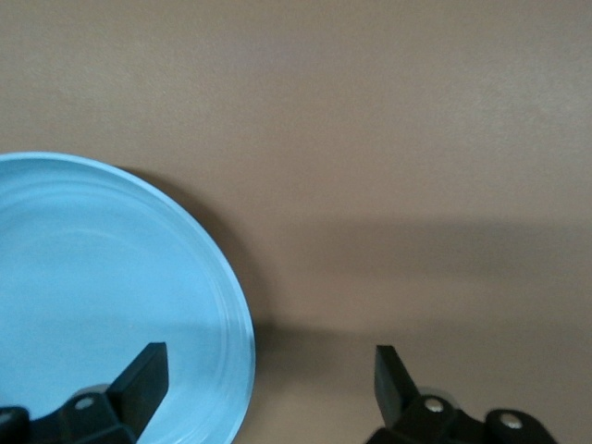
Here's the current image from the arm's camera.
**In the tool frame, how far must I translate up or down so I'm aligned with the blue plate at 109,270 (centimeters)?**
It's 3.1 cm up.

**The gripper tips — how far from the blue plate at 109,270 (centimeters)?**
Close to 10.2 cm.

